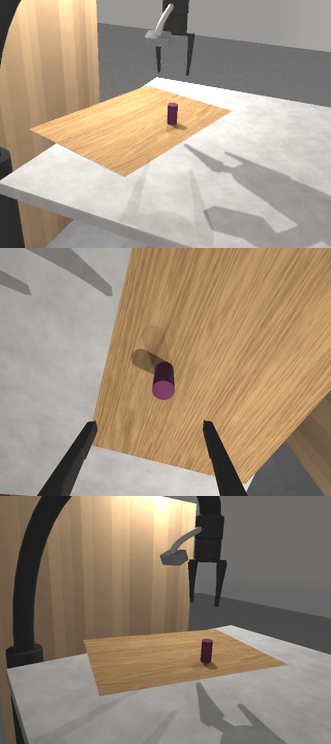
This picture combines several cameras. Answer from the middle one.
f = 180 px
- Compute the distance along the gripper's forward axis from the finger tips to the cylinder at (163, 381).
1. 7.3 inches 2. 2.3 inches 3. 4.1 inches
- 3.
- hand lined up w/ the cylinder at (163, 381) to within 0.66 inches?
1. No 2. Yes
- 1.
